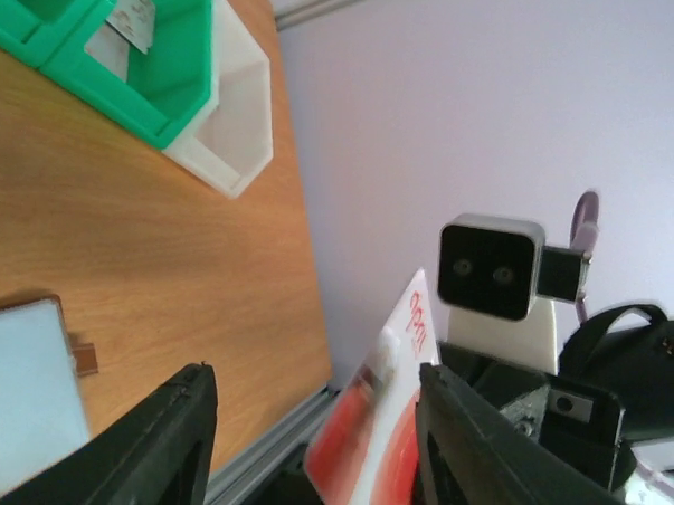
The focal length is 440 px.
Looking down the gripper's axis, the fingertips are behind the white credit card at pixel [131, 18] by 14.8 in.
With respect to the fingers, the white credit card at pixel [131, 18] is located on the left.
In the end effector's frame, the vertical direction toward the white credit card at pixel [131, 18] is up.
